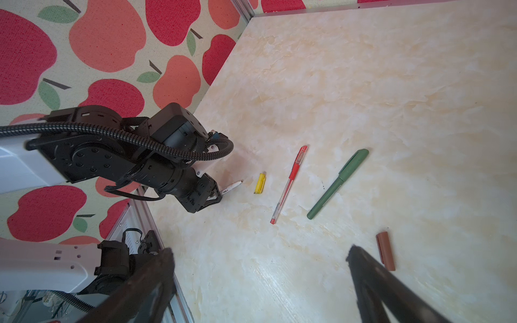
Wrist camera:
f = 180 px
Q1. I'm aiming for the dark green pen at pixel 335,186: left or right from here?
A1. Right, judging by the image.

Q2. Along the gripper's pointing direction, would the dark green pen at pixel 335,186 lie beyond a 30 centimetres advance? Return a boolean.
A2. False

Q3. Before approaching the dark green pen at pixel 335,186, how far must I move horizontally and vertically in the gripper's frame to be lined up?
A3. Shift 12.0 centimetres to the right and 8.4 centimetres down.

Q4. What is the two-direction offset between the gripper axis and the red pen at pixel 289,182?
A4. The in-plane displacement from the gripper axis to the red pen at pixel 289,182 amounts to 5.4 centimetres to the right and 10.8 centimetres down.

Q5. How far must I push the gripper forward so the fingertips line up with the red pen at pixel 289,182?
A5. About 22.5 centimetres along the axis.

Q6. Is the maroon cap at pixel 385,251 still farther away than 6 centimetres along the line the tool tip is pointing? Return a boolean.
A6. True

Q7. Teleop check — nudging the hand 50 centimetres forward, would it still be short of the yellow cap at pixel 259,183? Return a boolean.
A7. False

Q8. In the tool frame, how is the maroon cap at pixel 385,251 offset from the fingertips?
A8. In the end effector's own frame, reaching the maroon cap at pixel 385,251 takes a move of 16.1 centimetres to the right, 11.9 centimetres down and 9.6 centimetres forward.

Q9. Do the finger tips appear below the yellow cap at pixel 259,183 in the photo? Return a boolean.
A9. True.

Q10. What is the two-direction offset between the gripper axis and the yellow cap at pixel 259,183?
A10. To line the gripper up with the yellow cap at pixel 259,183 in its own frame, it should move 0.2 centimetres to the left and 12.7 centimetres down.

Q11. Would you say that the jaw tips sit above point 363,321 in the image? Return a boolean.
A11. True.

